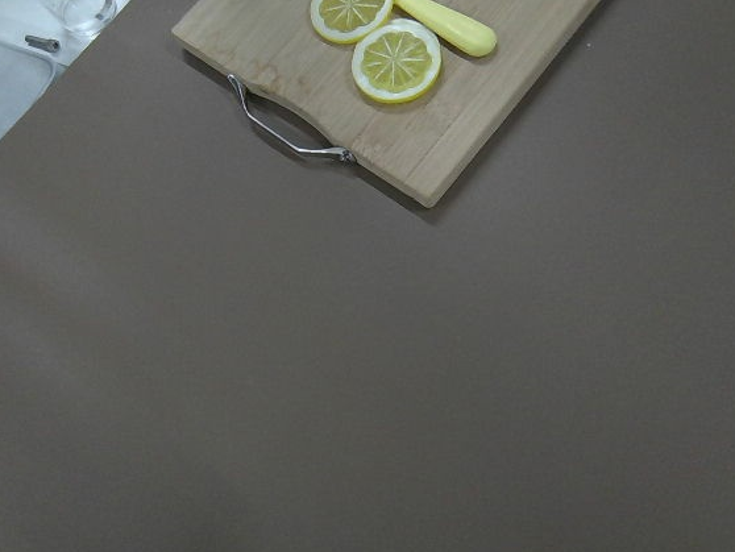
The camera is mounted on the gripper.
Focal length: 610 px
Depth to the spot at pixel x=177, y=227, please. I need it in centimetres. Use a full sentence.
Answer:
From where the picture was taken, the spot at pixel x=177, y=227 is about 41.9 cm away.
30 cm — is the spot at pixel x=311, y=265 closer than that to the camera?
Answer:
No
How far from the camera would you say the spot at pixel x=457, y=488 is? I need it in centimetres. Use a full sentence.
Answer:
The range from the camera to the spot at pixel x=457, y=488 is 33.6 cm.
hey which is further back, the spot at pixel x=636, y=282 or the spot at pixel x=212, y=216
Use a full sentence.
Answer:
Between the spot at pixel x=636, y=282 and the spot at pixel x=212, y=216, the more distant from the lens is the spot at pixel x=212, y=216.
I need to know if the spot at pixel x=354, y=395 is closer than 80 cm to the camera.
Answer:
Yes
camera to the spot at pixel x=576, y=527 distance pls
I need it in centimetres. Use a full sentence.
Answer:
The depth at the spot at pixel x=576, y=527 is 32.0 cm.
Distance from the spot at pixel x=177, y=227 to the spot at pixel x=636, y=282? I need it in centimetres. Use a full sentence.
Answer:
As the crow flies, the spot at pixel x=636, y=282 to the spot at pixel x=177, y=227 is 29.5 cm.
